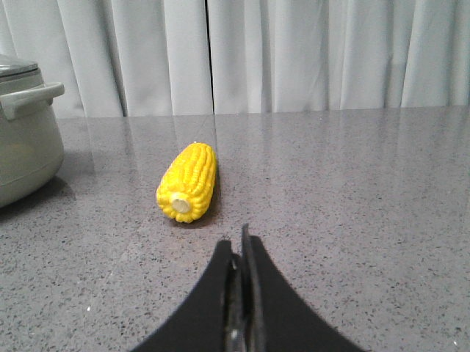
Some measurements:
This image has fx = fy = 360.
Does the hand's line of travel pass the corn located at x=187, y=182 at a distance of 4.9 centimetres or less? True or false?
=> false
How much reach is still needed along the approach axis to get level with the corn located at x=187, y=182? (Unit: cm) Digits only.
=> 20.8
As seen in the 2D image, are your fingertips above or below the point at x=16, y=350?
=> above
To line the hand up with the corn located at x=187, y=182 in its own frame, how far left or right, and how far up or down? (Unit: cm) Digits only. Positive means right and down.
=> [-4.6, 5.8]
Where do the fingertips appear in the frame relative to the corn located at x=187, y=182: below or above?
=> below
